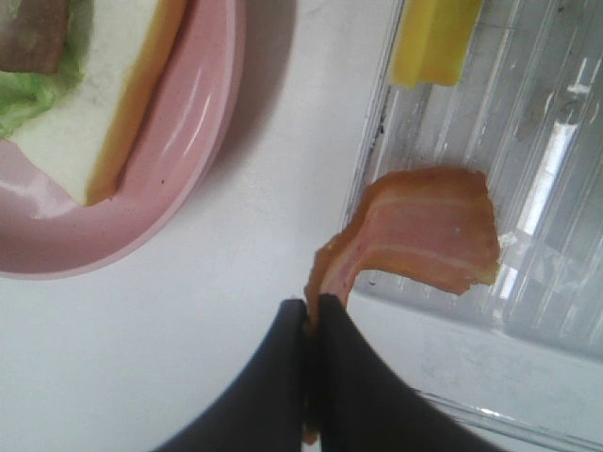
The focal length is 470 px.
quick q: the spot at (x=159, y=417) under 10cm from the cam?

nope

Estimate the camera's range to the spot at (x=162, y=129). Answer in cm. Digits only.

18.6

camera to the spot at (x=515, y=27) distance pls
Answer in cm. Digits only.

15.8

From this vantage point, how far off is the spot at (x=453, y=130)? Answer in cm. Digits only.

17.1

In terms of depth, which comes first from the camera: the spot at (x=575, y=50) or the spot at (x=165, y=103)?

spot at (x=575, y=50)

